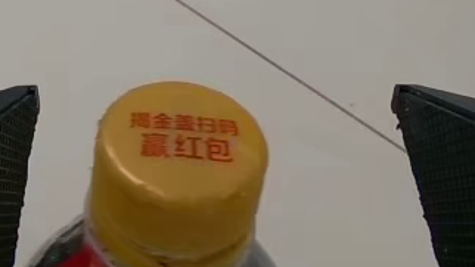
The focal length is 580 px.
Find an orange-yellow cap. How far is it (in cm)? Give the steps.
Pixel: (182, 155)
Opposite edges: (95, 167), (258, 200)
Span in pixels = sqrt((258 - 95)**2 + (200 - 167)**2) = 166 px
Physical span ~ 2.7 cm
Depth = focal length * physical span / span in pixels = 580 * 2.7 / 166 = 9.4 cm
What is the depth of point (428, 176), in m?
0.09
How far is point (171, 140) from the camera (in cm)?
9.4
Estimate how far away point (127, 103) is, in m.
0.10
